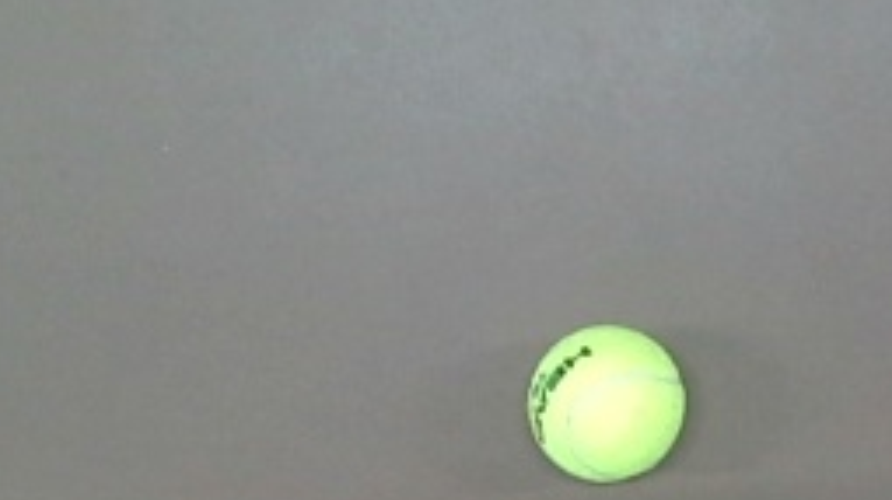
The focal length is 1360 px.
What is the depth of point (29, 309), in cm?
58.9
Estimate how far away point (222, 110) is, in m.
0.572
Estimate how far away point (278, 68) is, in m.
0.569
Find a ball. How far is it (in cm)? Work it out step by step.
Pixel: (610, 386)
Opposite edges: (529, 403), (683, 403)
Size in pixels = 683 - 529 = 154 px
Physical size ~ 6.3 cm
Distance from the camera = focal length * physical size / size in pixels = 1360 * 6.3 / 154 = 55.6 cm
